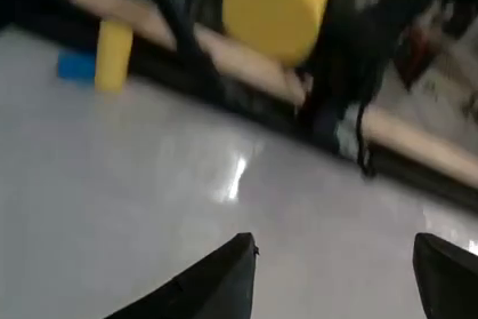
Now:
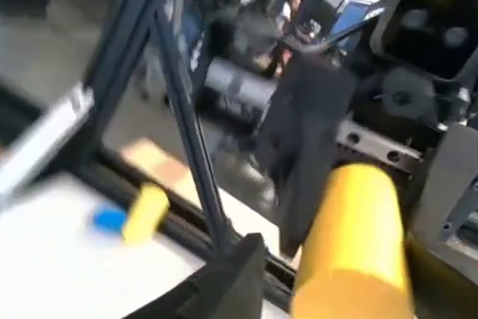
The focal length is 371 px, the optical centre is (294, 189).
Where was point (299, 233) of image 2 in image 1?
moved
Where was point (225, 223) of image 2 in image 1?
[203, 56]
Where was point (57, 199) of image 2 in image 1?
[10, 52]
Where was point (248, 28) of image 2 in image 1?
out of view
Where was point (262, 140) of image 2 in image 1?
out of view
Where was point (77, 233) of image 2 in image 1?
[45, 86]
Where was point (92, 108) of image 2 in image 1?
out of view
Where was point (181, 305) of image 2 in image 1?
on the gripper
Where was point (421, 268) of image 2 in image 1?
on the gripper
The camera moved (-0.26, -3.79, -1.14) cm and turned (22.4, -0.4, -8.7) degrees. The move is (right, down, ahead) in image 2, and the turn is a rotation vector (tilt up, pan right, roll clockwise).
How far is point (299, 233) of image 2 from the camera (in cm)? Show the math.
In image 1: it moved, so can't triangulate
Depth by eye ≈ 11.2 cm
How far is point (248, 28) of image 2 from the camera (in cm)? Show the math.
In image 1: out of view, so can't triangulate
Depth by eye ≈ 16.3 cm
